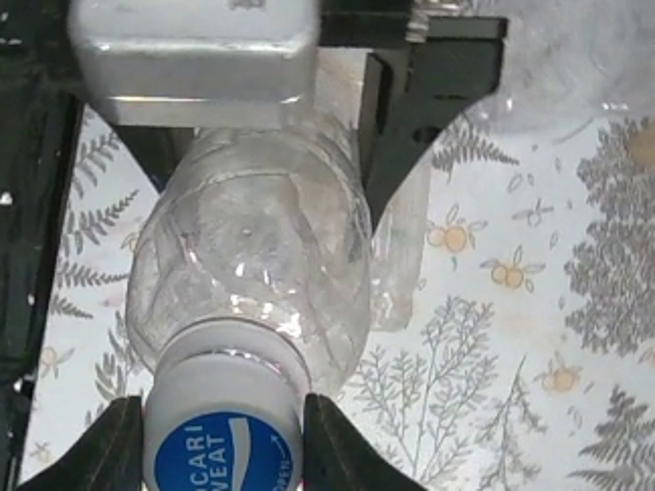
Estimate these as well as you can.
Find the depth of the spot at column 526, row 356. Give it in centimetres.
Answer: 42.4 cm
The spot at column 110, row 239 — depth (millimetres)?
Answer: 393 mm
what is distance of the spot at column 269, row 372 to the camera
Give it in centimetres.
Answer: 14.9 cm
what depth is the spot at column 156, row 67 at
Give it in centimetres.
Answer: 13.4 cm
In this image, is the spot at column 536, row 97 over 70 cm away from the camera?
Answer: No
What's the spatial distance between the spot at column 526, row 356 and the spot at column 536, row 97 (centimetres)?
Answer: 14.7 cm
